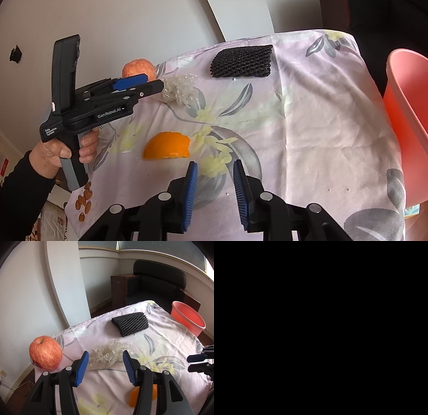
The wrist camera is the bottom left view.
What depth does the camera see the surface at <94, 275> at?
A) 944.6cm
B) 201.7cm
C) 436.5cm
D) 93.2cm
D) 93.2cm
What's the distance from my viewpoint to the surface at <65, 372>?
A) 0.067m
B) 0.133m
A) 0.067m
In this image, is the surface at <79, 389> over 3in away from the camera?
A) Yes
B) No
A) Yes
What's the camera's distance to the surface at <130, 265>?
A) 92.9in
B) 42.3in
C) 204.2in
B) 42.3in
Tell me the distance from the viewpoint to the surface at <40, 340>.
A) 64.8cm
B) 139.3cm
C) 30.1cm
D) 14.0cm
D) 14.0cm
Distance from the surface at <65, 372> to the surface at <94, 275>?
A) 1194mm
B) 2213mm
A) 1194mm
